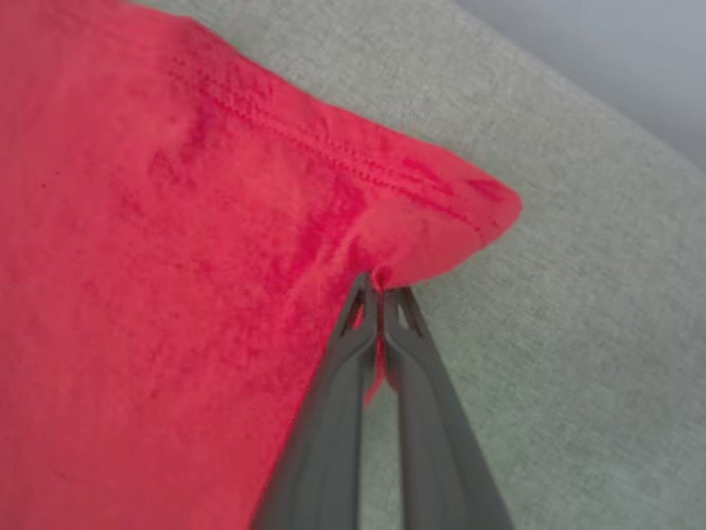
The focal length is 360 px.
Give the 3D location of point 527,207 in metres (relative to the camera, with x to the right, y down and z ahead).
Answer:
(0.069, -0.023, 0.136)

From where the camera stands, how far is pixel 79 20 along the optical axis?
5.37 inches

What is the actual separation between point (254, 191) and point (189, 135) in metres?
0.030

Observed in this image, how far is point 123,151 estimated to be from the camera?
0.131m

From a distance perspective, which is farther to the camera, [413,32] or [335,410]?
[413,32]

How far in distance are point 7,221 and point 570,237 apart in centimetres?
20.8

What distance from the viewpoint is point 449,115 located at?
0.141 metres

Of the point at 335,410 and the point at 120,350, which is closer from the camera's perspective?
the point at 335,410

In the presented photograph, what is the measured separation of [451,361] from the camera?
130 millimetres

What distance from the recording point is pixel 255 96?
0.133m

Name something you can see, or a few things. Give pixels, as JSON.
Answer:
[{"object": "garment", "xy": [421, 221]}]

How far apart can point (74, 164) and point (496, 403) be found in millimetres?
176

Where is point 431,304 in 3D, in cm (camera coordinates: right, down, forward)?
(2.9, 1.4, 13.1)

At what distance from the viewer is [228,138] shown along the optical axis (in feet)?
0.438

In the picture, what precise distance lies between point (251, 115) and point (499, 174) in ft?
0.319

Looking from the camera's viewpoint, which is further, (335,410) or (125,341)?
(125,341)

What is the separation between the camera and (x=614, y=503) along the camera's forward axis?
0.423 ft

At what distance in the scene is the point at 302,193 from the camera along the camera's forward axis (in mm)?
131
